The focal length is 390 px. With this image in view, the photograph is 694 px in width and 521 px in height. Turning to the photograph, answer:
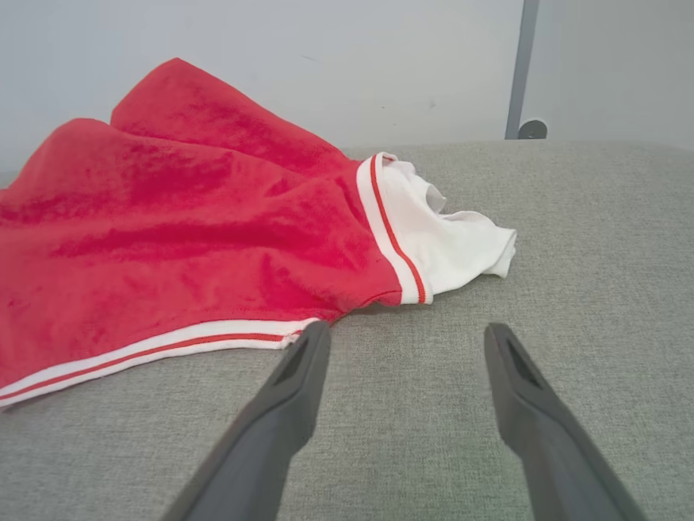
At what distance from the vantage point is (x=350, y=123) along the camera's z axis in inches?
20.91

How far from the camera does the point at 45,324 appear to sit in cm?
24.2

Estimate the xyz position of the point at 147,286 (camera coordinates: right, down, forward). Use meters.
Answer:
(-0.118, 0.015, 0.248)

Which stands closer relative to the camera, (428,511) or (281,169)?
(428,511)

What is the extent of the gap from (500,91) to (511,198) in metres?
0.290

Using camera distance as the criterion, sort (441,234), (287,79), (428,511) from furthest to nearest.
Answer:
(287,79), (441,234), (428,511)

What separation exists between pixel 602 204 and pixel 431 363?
16.7 centimetres

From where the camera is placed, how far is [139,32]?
0.469m

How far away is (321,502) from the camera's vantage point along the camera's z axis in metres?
0.163

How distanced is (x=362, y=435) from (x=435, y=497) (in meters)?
0.040

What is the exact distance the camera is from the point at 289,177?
10.46 inches

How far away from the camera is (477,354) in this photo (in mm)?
188

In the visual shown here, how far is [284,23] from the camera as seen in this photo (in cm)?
44.8

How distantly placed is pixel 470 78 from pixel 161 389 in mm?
464

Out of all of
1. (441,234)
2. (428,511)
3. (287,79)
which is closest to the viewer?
(428,511)

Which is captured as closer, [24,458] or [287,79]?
[24,458]

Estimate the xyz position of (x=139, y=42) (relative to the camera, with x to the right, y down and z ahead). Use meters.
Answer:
(-0.238, -0.252, 0.478)

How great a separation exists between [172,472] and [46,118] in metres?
0.574

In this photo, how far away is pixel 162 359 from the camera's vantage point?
222 millimetres

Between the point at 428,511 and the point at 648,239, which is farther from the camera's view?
the point at 648,239

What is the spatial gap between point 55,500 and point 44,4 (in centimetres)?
51.3

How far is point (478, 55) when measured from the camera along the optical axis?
45.1cm

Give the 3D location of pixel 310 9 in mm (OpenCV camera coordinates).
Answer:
(-40, -275, 435)
